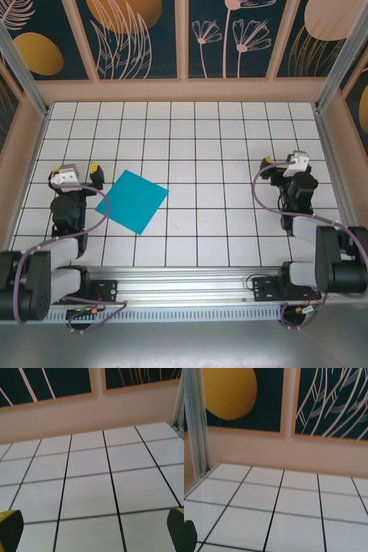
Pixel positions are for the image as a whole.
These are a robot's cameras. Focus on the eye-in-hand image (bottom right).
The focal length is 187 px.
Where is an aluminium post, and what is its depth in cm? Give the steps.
Position in the image: (197, 412)
Endpoints: (185, 414), (205, 411)
Size in pixels = √((205 - 185)² + (414 - 411)²) = 20 px
True size ≈ 5.5 cm
Distance from the camera = focal length × true size / size in pixels = 187 × 5.5 / 20 = 51.4 cm
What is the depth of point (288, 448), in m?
0.547
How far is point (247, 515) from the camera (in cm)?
37.1
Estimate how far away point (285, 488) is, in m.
0.471
